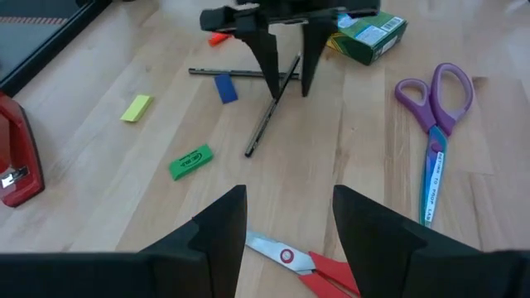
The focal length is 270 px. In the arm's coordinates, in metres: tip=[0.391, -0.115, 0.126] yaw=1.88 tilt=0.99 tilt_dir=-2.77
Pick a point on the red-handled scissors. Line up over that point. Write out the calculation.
Red-handled scissors: pixel (290, 257)
Where the gripper would land: (296, 270)
Error right in the image ≈ -0.005 m
Error up in the image ≈ 0.010 m
Image right, in the arm's axes = (cos(yaw), sin(yaw)) = (cos(1.88), sin(1.88)) = (-0.304, 0.953)
Image up, in the arm's axes = (-sin(yaw), cos(yaw)) = (-0.953, -0.304)
Move = error right · image right + error up · image up = -0.005 · (-0.304, 0.953) + 0.010 · (-0.953, -0.304) = (-0.008, -0.008) m
Goal = tip + move = (0.391, -0.115) + (-0.008, -0.008) = (0.383, -0.123) m
Length of the move = √((-0.008)² + (-0.008)²) = 0.011 m
Lined up before the move (within 0.02 m)? 0.011 < 0.02, so yes
